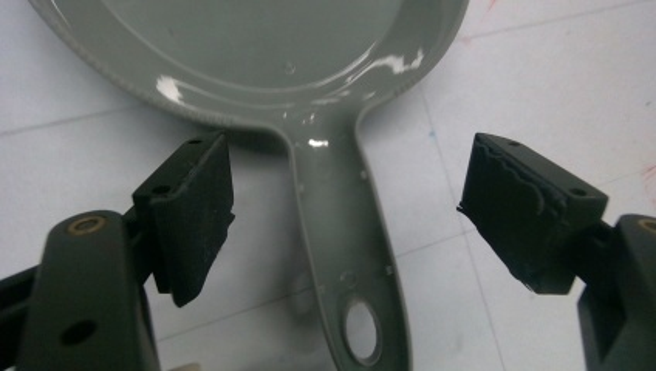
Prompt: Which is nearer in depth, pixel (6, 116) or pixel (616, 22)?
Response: Pixel (6, 116)

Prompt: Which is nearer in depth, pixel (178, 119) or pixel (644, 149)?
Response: Pixel (178, 119)

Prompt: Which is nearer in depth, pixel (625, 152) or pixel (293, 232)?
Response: Pixel (293, 232)

